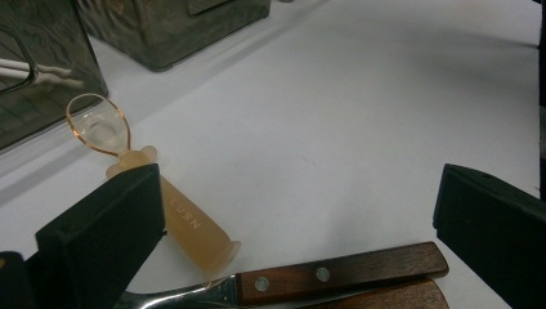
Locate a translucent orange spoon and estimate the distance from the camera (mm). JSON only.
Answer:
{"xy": [193, 223], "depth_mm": 121}

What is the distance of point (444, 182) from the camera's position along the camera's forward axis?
8.1cm

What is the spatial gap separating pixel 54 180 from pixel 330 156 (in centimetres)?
15.5

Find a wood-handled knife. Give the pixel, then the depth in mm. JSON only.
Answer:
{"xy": [341, 273], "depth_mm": 122}

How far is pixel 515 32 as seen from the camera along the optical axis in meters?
0.339

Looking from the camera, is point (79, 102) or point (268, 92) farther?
point (268, 92)

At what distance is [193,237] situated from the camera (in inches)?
4.68

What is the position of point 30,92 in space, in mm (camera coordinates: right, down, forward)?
(-128, -33, 146)

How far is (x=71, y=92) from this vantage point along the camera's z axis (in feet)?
0.538

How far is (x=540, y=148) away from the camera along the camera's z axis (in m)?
0.207

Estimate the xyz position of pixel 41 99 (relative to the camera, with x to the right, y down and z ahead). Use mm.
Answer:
(-127, -30, 153)

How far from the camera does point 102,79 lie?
0.587 feet

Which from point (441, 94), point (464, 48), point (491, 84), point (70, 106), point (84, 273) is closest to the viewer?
point (84, 273)

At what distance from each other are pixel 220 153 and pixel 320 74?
0.119 metres

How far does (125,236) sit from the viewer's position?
0.068m

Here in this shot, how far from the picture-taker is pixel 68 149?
159 millimetres

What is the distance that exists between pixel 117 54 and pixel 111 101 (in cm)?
5.6

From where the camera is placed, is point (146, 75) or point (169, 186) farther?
point (146, 75)

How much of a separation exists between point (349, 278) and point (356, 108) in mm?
131
